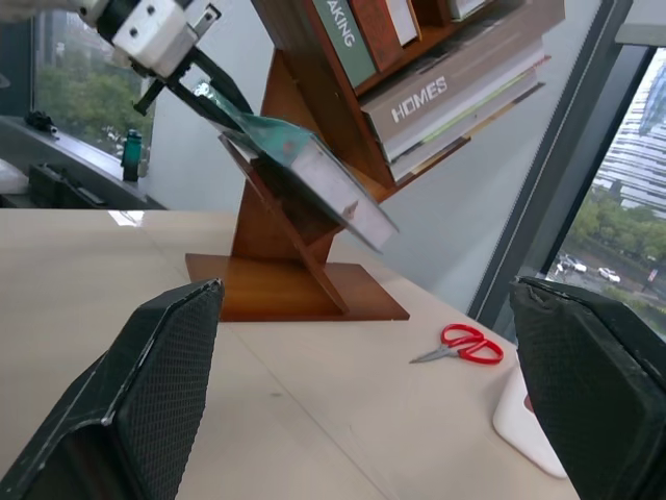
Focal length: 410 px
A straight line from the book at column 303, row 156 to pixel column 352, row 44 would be 13.7 cm long.
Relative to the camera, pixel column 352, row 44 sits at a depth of 40.3 cm.
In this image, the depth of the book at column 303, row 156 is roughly 36.0 cm.
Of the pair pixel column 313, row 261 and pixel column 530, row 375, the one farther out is pixel column 313, row 261.
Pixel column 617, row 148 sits 84.1 cm from the camera.
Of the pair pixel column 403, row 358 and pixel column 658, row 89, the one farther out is pixel column 658, row 89.
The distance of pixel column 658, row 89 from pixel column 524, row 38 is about 50.5 cm.
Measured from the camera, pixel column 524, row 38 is 49.1 cm away.
